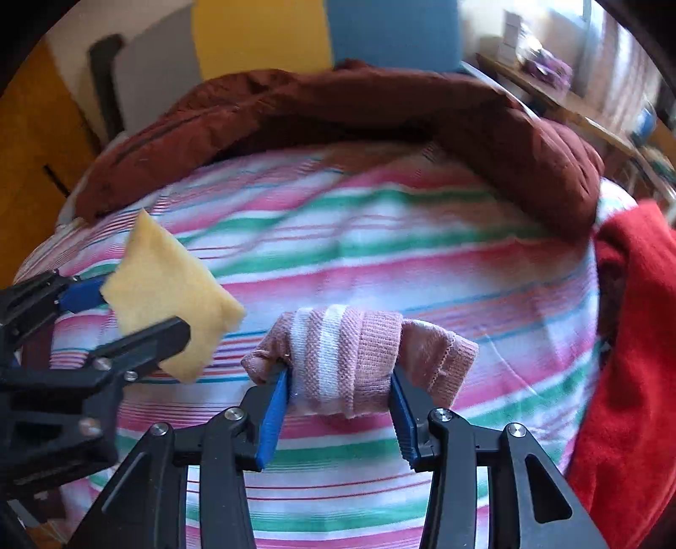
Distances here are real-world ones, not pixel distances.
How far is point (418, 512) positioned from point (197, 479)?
140 millimetres

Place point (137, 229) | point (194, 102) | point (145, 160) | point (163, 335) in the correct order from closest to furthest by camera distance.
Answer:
point (163, 335), point (137, 229), point (145, 160), point (194, 102)

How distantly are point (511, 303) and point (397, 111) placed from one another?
194mm

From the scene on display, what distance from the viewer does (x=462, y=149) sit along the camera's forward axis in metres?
0.204

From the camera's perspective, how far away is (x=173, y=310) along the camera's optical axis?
109mm

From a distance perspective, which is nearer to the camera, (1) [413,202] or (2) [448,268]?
(2) [448,268]

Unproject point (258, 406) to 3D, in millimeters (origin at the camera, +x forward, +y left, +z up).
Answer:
(83, 28, -39)

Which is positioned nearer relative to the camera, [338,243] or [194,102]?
[338,243]

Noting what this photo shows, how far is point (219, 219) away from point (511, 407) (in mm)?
273

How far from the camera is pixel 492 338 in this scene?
0.152 meters

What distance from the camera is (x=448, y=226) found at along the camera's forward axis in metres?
0.192

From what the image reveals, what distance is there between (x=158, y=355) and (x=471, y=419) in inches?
6.82

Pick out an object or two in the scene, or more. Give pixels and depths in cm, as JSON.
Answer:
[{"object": "striped bedsheet", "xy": [380, 237], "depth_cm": 19.0}, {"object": "pink sock", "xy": [350, 359], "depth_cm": 10.2}]

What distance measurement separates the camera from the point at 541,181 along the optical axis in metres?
0.139

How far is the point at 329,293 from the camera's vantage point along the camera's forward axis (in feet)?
0.574

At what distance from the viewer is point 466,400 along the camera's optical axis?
137 mm

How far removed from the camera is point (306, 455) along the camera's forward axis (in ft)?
0.426

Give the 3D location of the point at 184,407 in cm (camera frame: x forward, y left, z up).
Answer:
(14.3, 10.3, -7.6)
